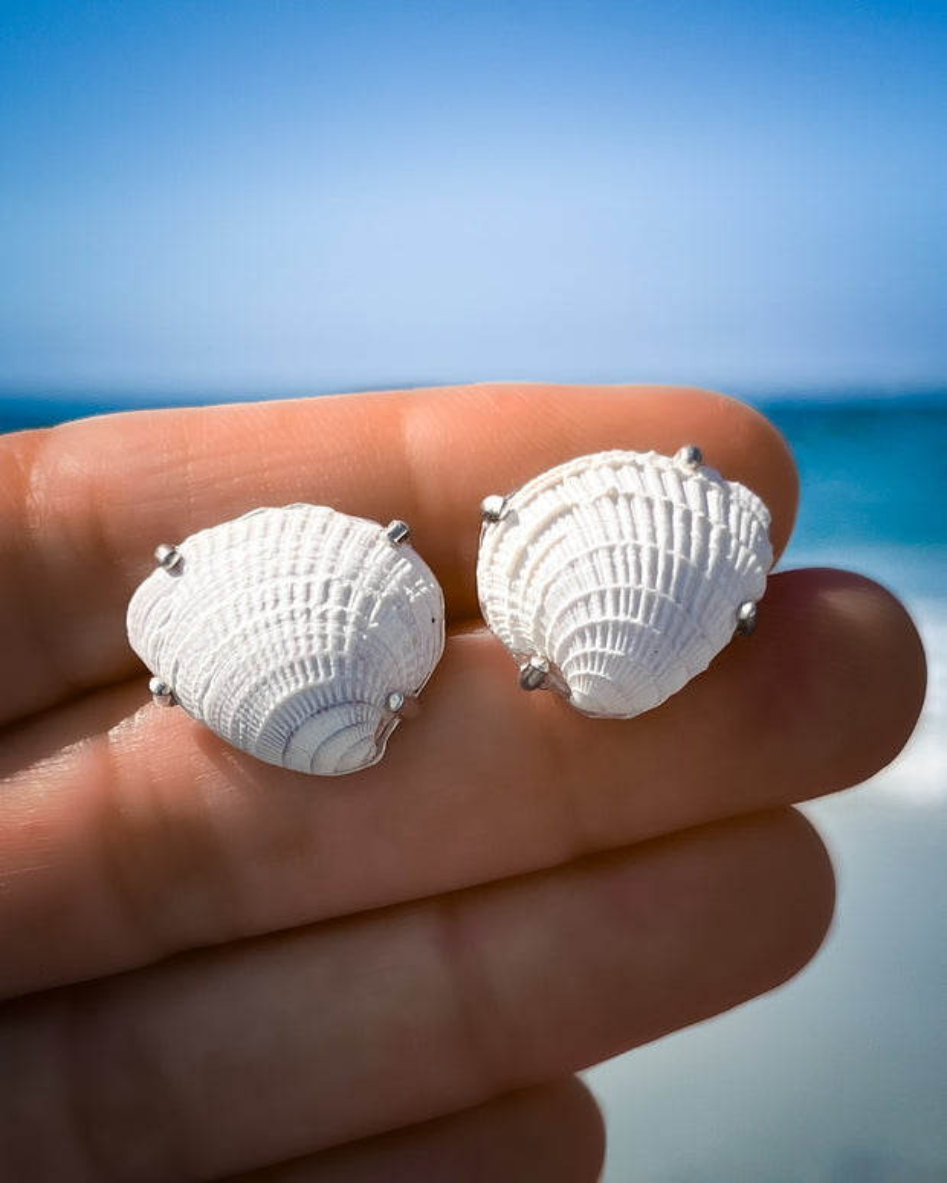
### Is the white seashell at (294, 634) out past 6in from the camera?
nope

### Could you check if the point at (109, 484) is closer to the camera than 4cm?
nope

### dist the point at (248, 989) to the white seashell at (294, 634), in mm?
I get 26mm.

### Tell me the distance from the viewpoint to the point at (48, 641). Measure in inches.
4.1in or so.

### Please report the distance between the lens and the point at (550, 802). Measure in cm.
It's about 9.8cm away.

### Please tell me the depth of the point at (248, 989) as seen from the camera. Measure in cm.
About 10.1cm.

